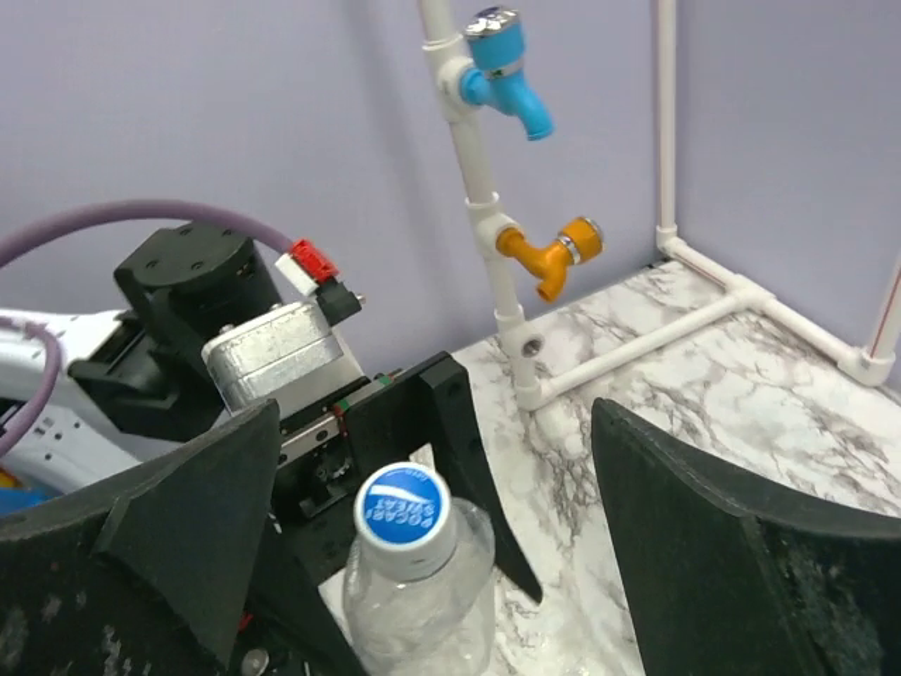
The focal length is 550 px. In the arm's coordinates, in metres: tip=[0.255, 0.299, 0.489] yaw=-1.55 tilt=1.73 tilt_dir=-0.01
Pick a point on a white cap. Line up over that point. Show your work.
White cap: pixel (404, 521)
Going straight down, the gripper lands at: (482, 555)
Error right in the image ≈ -0.017 m
Error up in the image ≈ -0.009 m (measured parallel to the ground, though from here the point appears above the landing spot)
Image right, in the arm's axes = (cos(yaw), sin(yaw)) = (cos(-1.55), sin(-1.55)) = (0.021, -1.000)
Image up, in the arm's axes = (-sin(yaw), cos(yaw)) = (1.000, 0.021)
Move = error right · image right + error up · image up = -0.017 · (0.021, -1.000) + (-0.009) · (1.000, 0.021) = (-0.009, 0.017) m
Target = tip + move = (0.255, 0.299) + (-0.009, 0.017) = (0.246, 0.316) m
Distance to move = √((-0.009)² + 0.017²) = 0.019 m
Already lined up (within 0.02 m)? 0.019 < 0.02, so yes
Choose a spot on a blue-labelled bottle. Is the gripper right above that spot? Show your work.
Blue-labelled bottle: pixel (420, 566)
Going straight down, the gripper lands at: (482, 555)
Error right in the image ≈ -0.016 m
Error up in the image ≈ -0.016 m
Image right, in the arm's axes = (cos(yaw), sin(yaw)) = (cos(-1.55), sin(-1.55)) = (0.021, -1.000)
Image up, in the arm's axes = (-sin(yaw), cos(yaw)) = (1.000, 0.021)
Move = error right · image right + error up · image up = -0.016 · (0.021, -1.000) + (-0.016) · (1.000, 0.021) = (-0.016, 0.016) m
Target = tip + move = (0.255, 0.299) + (-0.016, 0.016) = (0.239, 0.315) m
Distance to move = √((-0.016)² + 0.016²) = 0.023 m
Lined up (within 0.02 m)? 0.023 ≥ 0.02, so no
